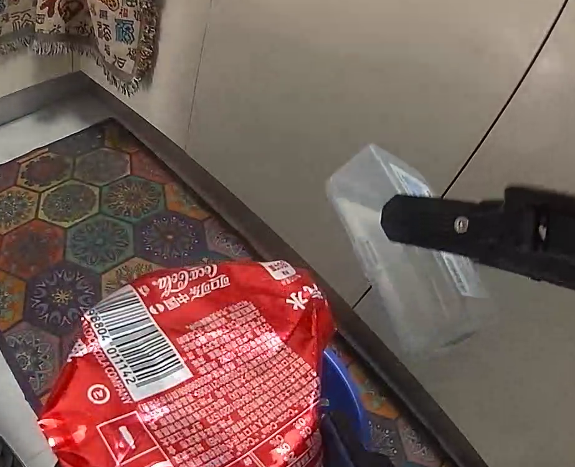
Q1. what is distance of pixel [423, 28] to the camera
A. 33.3 cm B. 49.4 cm
A1. A. 33.3 cm

Q2. How far from pixel [171, 174] is pixel [307, 179]?
A. 39.4 cm B. 124.9 cm C. 57.9 cm D. 85.0 cm
A2. A. 39.4 cm

Q3. Pixel [40, 46] or pixel [462, 411], farther from camera?
A. pixel [462, 411] B. pixel [40, 46]
A3. B. pixel [40, 46]

